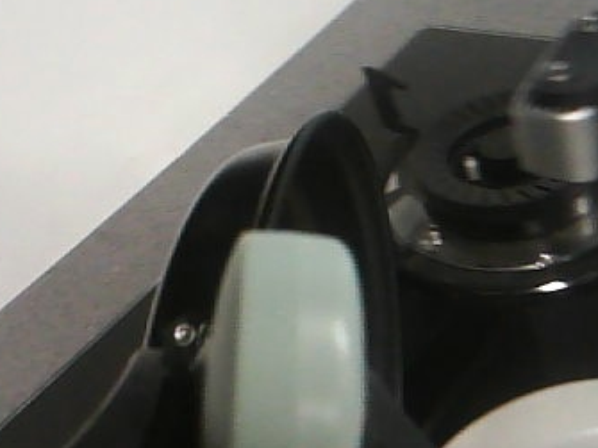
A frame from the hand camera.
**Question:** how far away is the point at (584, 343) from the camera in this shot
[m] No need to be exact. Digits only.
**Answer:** 0.43

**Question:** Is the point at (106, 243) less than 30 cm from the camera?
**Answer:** nope

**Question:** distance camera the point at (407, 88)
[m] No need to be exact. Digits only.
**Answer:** 0.66

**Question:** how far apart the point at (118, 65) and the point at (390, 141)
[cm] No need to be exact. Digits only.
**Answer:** 20

